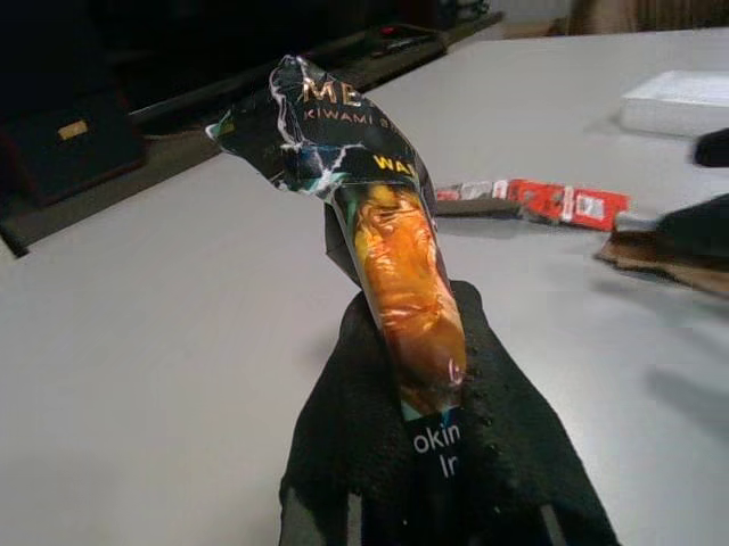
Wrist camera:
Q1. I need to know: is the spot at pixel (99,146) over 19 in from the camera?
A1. Yes.

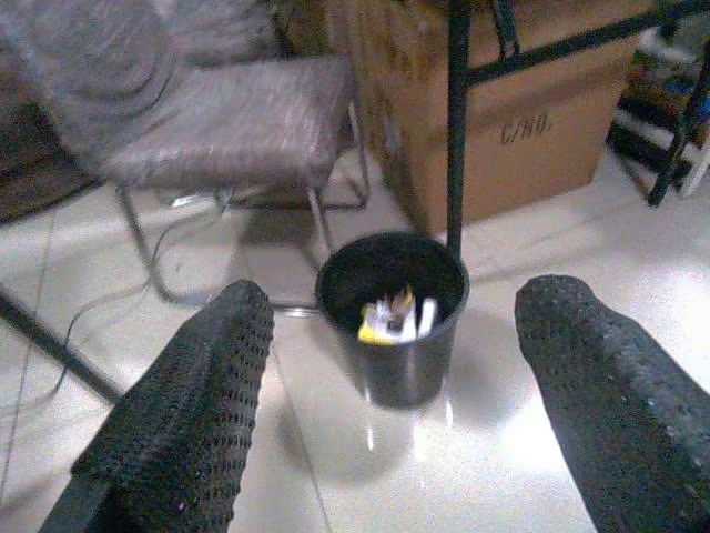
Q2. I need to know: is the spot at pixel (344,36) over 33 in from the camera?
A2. Yes.

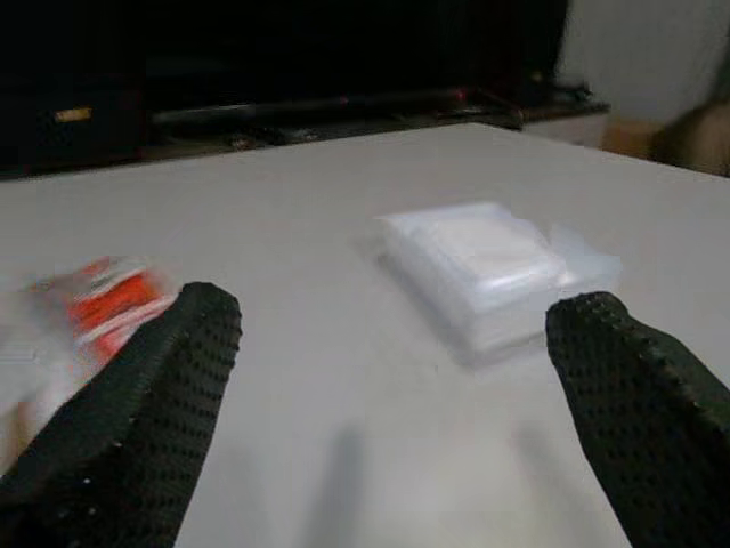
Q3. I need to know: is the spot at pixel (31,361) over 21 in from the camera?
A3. No.

